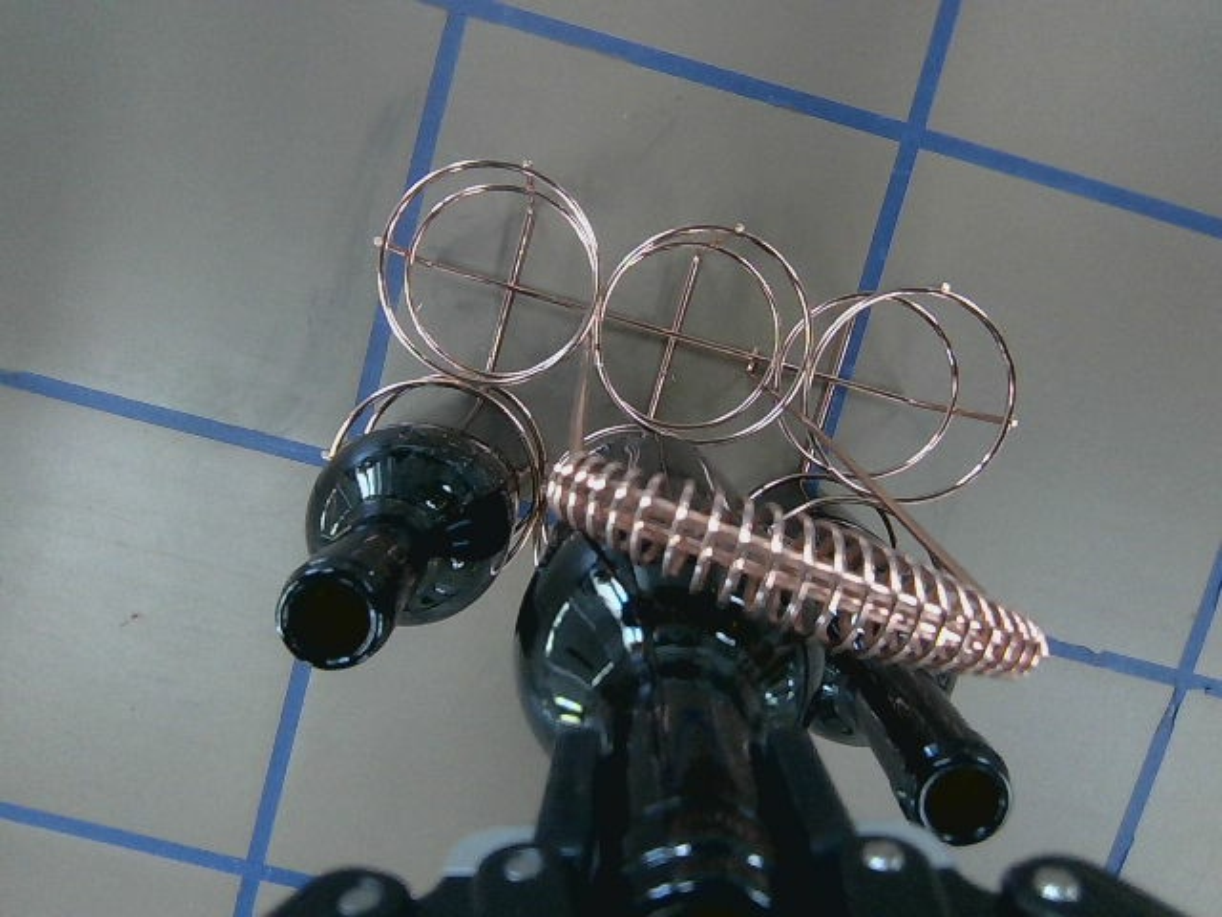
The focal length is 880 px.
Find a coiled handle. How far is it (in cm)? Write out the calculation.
Pixel: (816, 577)
Edges: (553, 468), (1030, 670)
Size in pixels = √((1030 − 553)² + (670 − 468)²) = 518 px
Physical size ≈ 9.3 cm
Distance = focal length × physical size / size in pixels = 880 × 9.3 / 518 = 15.8 cm
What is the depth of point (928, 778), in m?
0.231
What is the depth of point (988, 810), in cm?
23.0
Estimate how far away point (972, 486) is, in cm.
47.6
